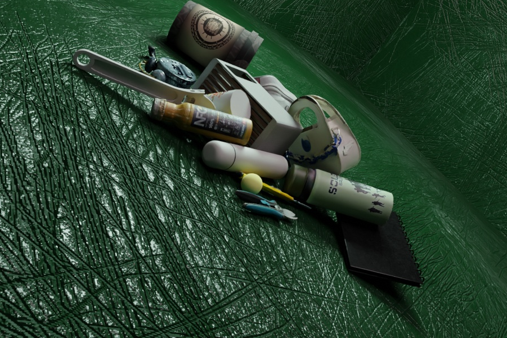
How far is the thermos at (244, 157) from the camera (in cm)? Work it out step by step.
Edges: (201, 151), (288, 169)
Real span parallel to the image plane ≈ 17.4 cm
Span in the image = √((288 − 201)² + (169 − 151)²) = 89 px
Focal length ≈ 520 px
Distance = focal length × real span / span in the image = 520 × 17.4 / 89 = 101.7 cm
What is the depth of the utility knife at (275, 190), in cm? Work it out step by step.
Edges: (241, 183), (311, 207)
Real span parallel to the image plane ≈ 14.9 cm
Span in the image = √((311 − 241)² + (207 − 183)²) = 74 px
Distance = focal length × real span / span in the image = 520 × 14.9 / 74 = 104.7 cm
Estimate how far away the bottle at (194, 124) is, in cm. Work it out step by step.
Edges: (151, 106), (250, 134)
Real span parallel to the image plane ≈ 19.4 cm
Span in the image = √((250 − 151)² + (134 − 106)²) = 103 px
Distance = focal length × real span / span in the image = 520 × 19.4 / 103 = 97.9 cm
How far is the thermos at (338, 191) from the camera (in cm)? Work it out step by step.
Edges: (285, 177), (391, 211)
Real span parallel to the image plane ≈ 24.1 cm
Span in the image = √((391 − 285)² + (211 − 177)²) = 111 px
Distance = focal length × real span / span in the image = 520 × 24.1 / 111 = 112.9 cm
